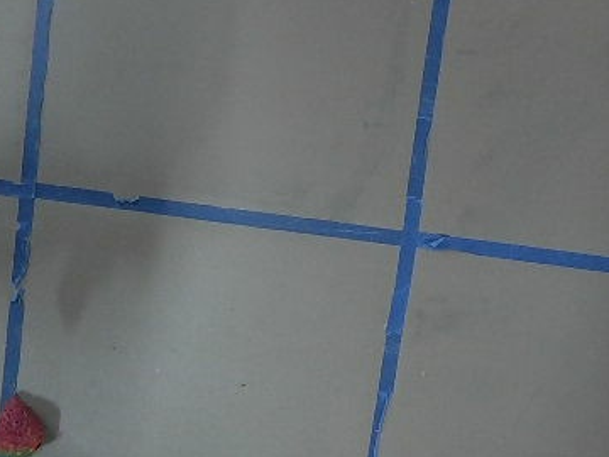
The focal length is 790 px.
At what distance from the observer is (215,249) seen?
1.651 feet

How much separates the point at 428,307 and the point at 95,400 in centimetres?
22.5

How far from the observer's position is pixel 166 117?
49.7 cm

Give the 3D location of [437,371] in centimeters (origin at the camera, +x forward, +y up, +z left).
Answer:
(50.5, -9.3, -8.6)

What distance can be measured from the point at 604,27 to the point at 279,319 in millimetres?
271

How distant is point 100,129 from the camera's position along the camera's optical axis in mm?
499

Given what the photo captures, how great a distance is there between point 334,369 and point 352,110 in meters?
0.17

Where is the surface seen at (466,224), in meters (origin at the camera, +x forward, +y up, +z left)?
(0.495, 0.003, -0.102)

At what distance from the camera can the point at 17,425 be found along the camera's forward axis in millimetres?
509

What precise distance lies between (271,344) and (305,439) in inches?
2.64

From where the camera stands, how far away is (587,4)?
47.9 cm

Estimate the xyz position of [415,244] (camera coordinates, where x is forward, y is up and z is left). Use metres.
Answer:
(0.498, -0.010, -0.070)

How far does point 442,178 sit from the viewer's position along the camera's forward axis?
1.617ft

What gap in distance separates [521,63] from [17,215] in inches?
13.02

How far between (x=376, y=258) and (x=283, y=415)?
120mm

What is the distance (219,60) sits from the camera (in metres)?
0.49

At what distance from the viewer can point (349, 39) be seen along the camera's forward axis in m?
0.49

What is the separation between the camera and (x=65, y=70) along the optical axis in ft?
1.63
